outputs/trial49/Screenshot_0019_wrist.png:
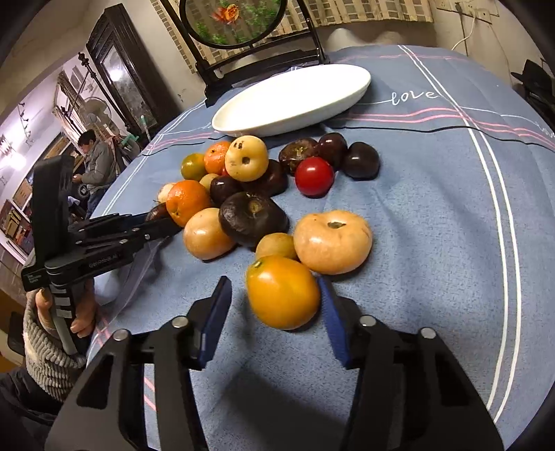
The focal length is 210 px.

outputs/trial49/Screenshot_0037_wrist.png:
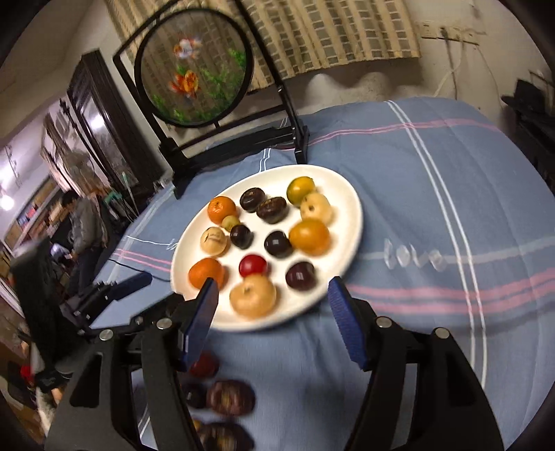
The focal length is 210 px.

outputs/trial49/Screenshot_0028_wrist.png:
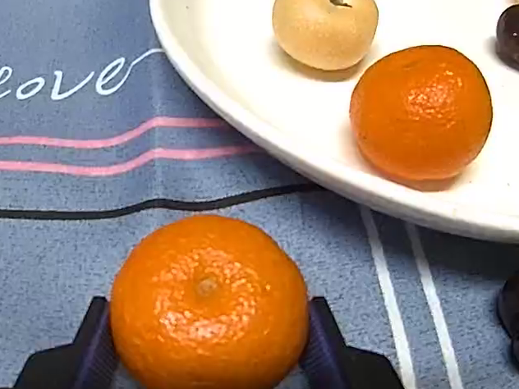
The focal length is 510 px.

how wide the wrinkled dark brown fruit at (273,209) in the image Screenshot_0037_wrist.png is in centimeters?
That'd be about 4.0 cm.

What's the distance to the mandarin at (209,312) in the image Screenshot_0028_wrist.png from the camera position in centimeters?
The mandarin at (209,312) in the image Screenshot_0028_wrist.png sits about 9.7 cm away.

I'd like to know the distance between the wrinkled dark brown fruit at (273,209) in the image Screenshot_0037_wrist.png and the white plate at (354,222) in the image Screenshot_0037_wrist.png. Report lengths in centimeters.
They're about 11.0 cm apart.

